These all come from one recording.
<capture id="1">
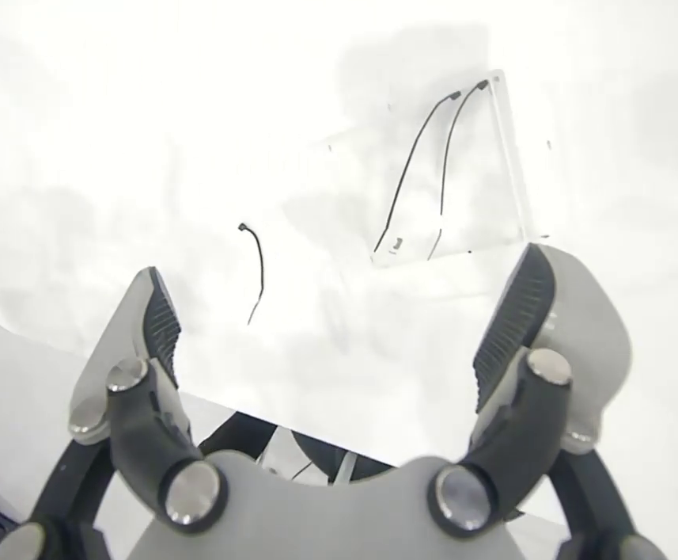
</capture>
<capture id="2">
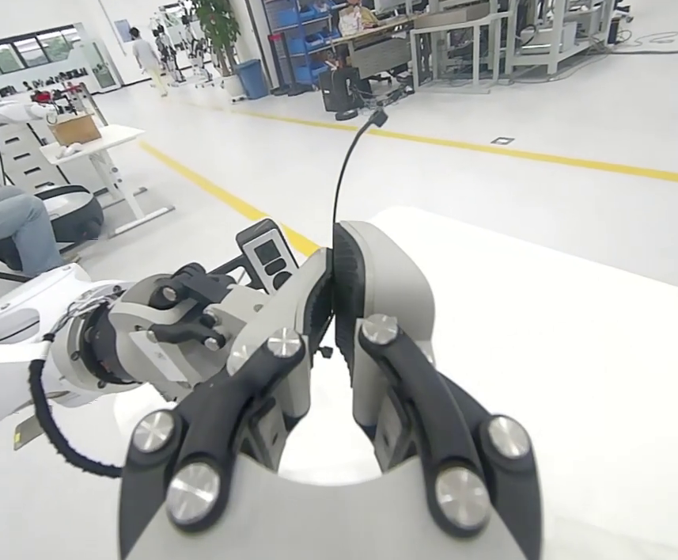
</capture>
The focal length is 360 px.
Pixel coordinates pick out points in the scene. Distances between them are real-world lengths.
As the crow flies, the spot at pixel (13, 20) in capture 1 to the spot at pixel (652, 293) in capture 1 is 0.408 m.
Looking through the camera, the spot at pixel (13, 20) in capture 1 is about 0.208 m away.
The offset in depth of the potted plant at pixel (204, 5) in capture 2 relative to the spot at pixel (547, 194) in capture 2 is 2.424 m.
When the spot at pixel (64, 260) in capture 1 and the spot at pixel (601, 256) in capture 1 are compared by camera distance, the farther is the spot at pixel (64, 260) in capture 1.
